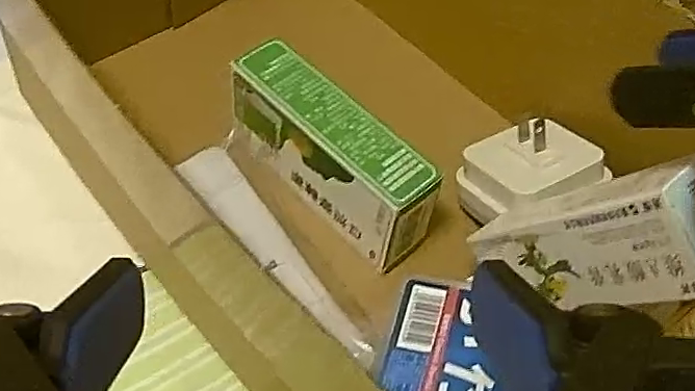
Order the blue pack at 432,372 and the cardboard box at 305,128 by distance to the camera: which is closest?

The blue pack.

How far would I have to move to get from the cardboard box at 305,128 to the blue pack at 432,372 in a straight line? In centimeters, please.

12.8 centimeters.

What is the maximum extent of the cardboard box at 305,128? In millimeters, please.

121 millimeters.

